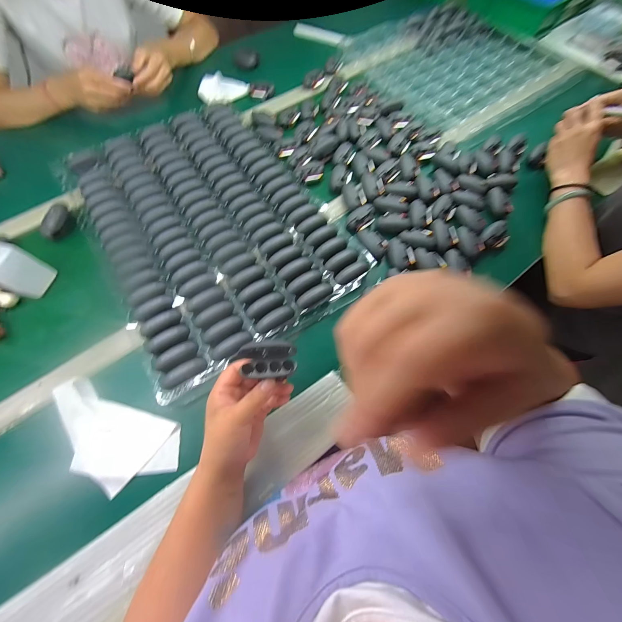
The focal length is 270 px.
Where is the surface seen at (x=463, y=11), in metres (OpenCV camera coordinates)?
(0.430, -0.851, 0.775)

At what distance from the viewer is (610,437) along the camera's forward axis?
199 millimetres

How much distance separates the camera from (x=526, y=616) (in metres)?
0.14

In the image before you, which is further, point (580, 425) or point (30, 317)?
point (30, 317)

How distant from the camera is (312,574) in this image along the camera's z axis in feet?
0.68

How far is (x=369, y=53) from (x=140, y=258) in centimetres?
76.4

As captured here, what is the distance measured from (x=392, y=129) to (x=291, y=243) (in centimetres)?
39.1

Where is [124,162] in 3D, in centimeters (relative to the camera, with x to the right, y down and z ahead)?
(-38.5, -30.6, 55.9)

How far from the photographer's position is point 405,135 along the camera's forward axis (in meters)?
0.60

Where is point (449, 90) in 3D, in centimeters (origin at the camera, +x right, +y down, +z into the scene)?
(32.9, -52.9, 65.5)

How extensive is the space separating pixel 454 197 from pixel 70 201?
0.74 meters

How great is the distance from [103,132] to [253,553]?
0.92 metres

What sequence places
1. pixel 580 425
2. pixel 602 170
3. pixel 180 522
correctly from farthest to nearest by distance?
pixel 602 170 → pixel 180 522 → pixel 580 425

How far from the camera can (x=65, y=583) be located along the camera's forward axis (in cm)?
31.6

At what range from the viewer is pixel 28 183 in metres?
0.60

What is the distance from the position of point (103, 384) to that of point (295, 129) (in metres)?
0.62

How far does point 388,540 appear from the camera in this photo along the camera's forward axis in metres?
0.20

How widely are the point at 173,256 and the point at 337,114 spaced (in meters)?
0.49

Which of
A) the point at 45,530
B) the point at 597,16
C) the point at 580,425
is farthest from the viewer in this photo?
the point at 597,16

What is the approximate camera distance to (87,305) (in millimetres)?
573

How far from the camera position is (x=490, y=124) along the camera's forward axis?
0.61m

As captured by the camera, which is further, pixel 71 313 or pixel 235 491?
pixel 71 313

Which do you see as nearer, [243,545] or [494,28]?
[243,545]
